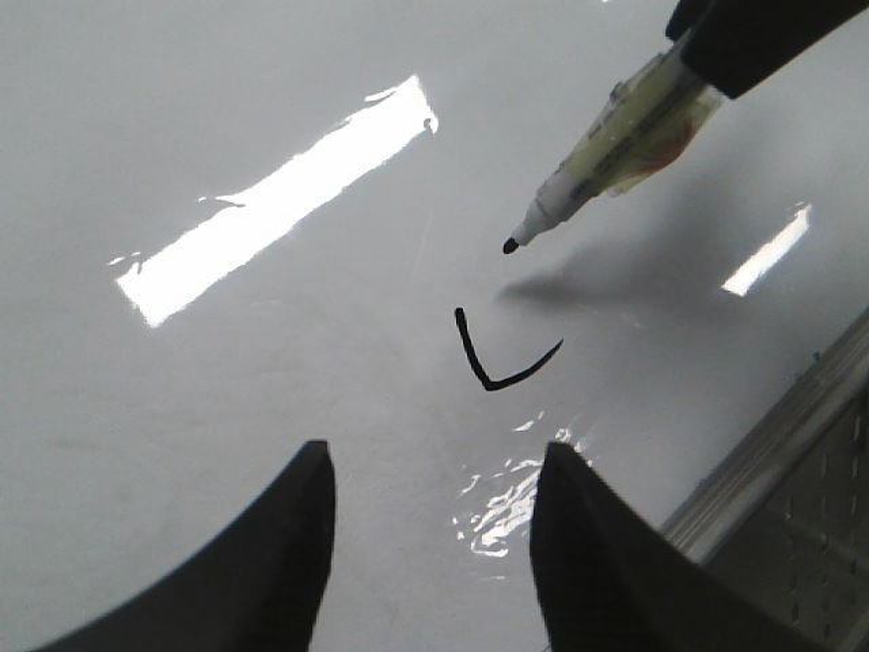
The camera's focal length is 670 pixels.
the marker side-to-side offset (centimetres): 6.6 to the right
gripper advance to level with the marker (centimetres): 10.6
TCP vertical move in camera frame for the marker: up
